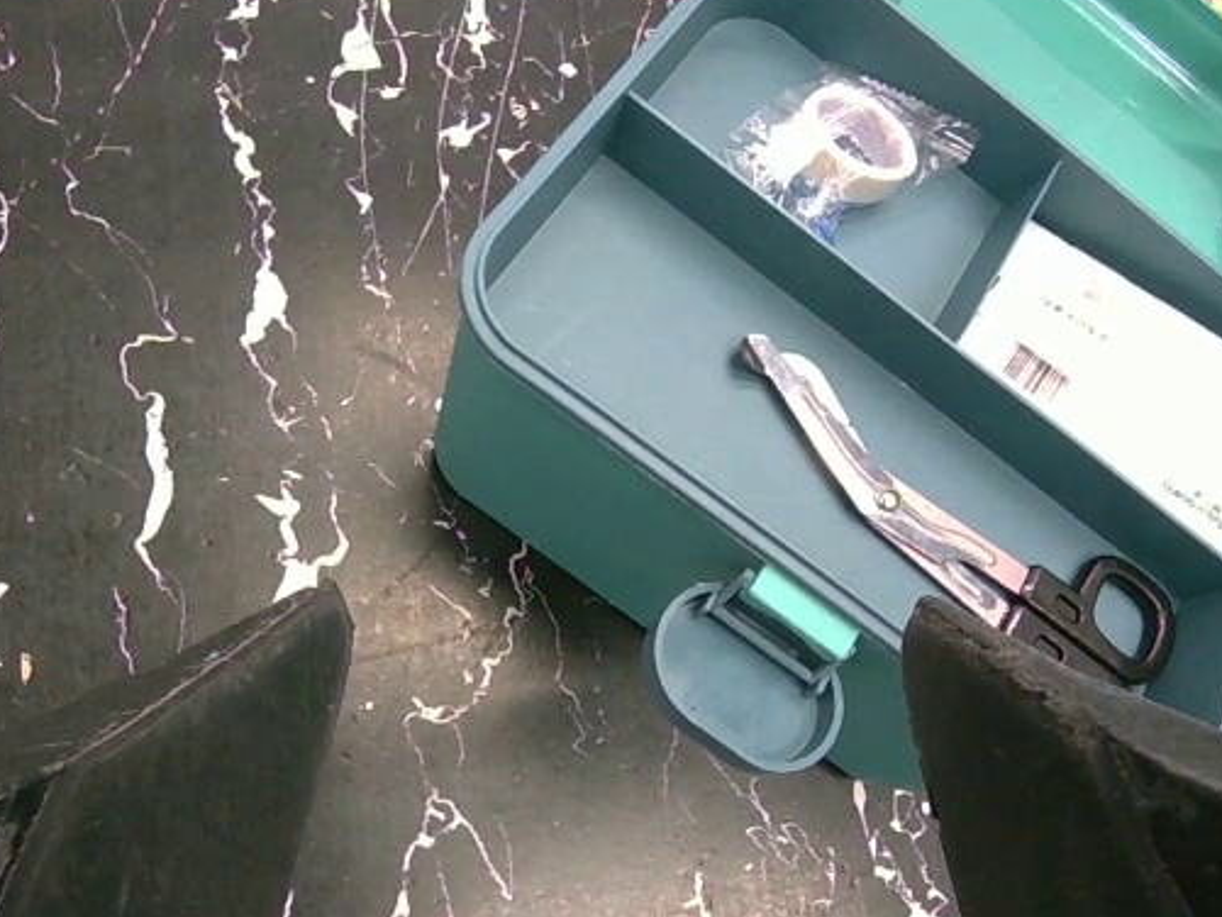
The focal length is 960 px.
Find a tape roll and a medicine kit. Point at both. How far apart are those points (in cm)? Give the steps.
Tape roll: pixel (862, 159), depth ≈ 25.6 cm
Medicine kit: pixel (754, 381), depth ≈ 24.5 cm
Gap across the image ≈ 6.8 cm
Depth gap = 25.6 − 24.5 = 1.1 cm
Distance = √(gap across the image² + depth gap²) = √(6.8² + 1.1²) = 6.9 cm
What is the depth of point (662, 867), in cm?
31.1
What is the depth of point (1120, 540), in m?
0.26
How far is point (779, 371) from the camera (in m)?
0.24
